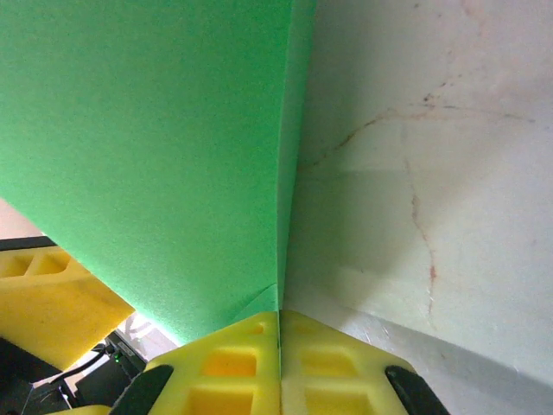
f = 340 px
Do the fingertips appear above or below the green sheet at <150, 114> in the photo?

The fingertips appear below the green sheet at <150, 114> in the photo.

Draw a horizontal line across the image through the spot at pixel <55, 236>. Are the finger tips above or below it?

In the image, the finger tips are below the spot at pixel <55, 236>.

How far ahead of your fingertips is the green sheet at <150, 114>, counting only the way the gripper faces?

6 millimeters.

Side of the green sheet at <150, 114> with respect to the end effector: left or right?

That's left.

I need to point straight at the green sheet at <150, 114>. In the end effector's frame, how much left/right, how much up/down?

Move 28 millimeters to the left and 57 millimeters up.

